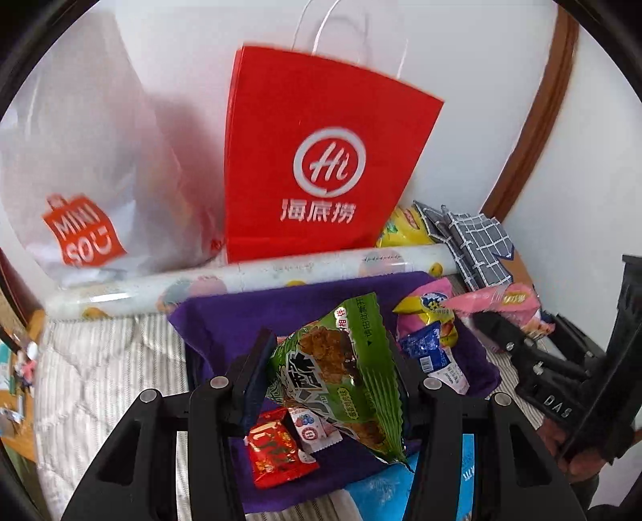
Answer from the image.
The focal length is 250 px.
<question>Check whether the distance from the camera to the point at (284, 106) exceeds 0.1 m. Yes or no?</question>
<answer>yes</answer>
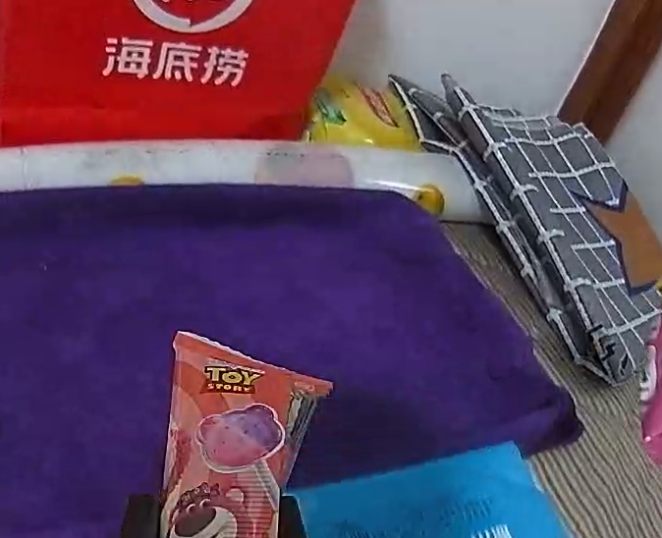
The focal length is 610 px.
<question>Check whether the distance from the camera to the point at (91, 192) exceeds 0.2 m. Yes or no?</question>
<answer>yes</answer>
